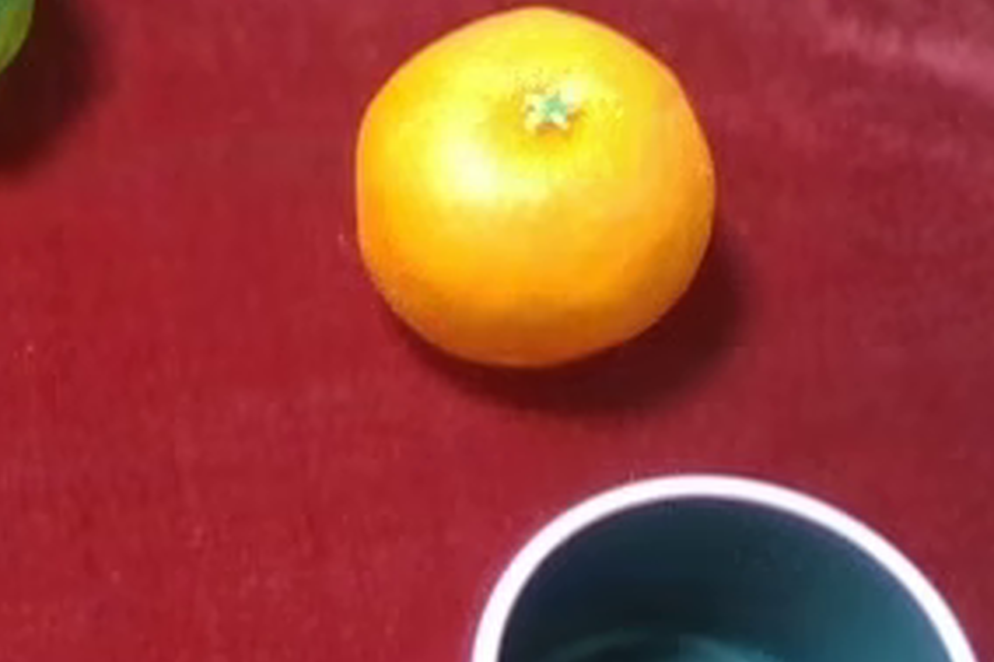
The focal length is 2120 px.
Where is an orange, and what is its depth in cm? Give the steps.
Position in the image: (537, 190)
Endpoints: (537, 8), (537, 366)
Span in pixels = 366 - 8 = 358 px
Actual span ≈ 7.4 cm
Distance from the camera = focal length · actual span / span in pixels = 2120 · 7.4 / 358 = 43.8 cm
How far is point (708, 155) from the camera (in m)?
0.441
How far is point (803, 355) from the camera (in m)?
0.463
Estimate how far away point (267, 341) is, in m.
0.464
